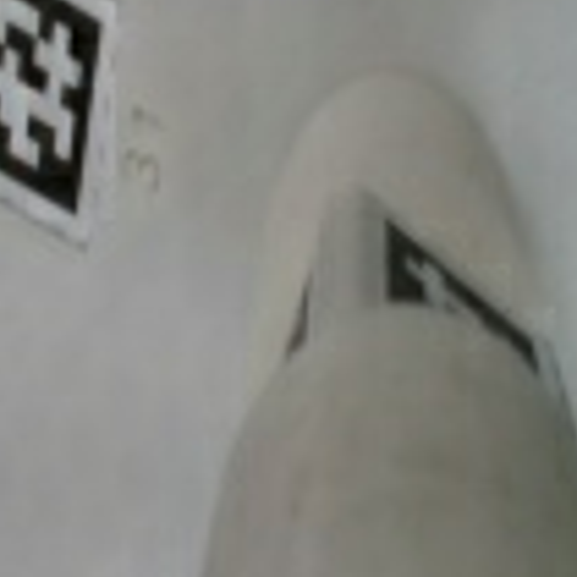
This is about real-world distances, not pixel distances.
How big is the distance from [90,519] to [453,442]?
0.102 meters

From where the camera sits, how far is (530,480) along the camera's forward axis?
0.070 meters

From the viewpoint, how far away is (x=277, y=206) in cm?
14.1

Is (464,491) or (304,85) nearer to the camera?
(464,491)

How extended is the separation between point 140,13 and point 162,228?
0.067ft

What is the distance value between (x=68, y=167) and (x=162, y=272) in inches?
0.73

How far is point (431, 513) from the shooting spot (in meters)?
0.063

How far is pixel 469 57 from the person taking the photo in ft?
0.453

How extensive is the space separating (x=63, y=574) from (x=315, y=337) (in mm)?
88

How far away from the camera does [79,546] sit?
0.158m

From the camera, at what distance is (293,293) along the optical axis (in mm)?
115

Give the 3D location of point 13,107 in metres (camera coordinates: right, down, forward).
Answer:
(-0.046, -0.017, 0.144)

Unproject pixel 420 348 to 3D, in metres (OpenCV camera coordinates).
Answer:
(0.012, 0.003, 0.079)

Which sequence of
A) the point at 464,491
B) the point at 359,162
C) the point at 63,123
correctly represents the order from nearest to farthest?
the point at 464,491
the point at 359,162
the point at 63,123

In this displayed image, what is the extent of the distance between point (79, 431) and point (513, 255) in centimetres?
7.8

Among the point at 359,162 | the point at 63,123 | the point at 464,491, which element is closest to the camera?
the point at 464,491

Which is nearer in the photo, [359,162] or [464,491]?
[464,491]

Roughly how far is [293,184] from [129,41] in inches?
1.19

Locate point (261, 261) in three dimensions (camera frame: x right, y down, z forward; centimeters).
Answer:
(-0.5, -0.3, 14.4)

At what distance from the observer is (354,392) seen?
7.6 cm

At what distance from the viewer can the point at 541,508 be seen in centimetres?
6.8

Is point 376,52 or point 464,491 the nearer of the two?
point 464,491

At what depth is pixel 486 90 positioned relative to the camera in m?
0.139
